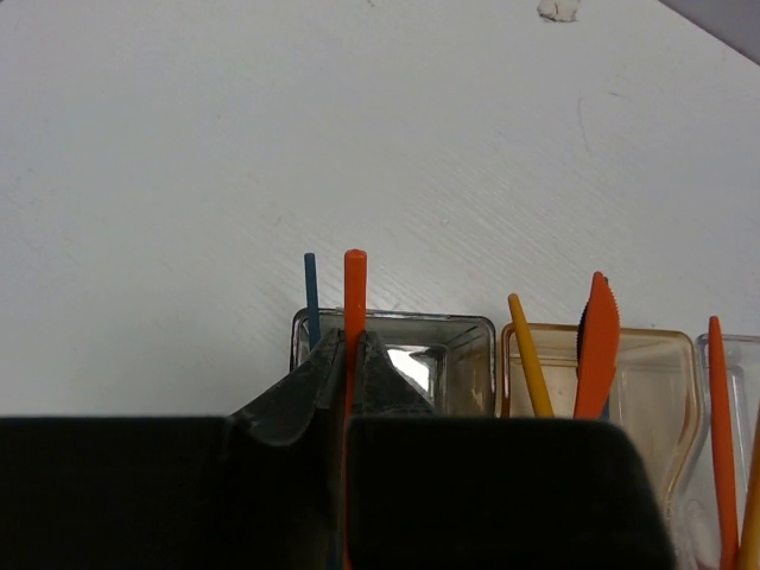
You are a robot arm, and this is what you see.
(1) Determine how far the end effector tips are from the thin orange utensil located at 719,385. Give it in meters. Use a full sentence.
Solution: The straight-line distance between the gripper tips and the thin orange utensil located at 719,385 is 0.155 metres.
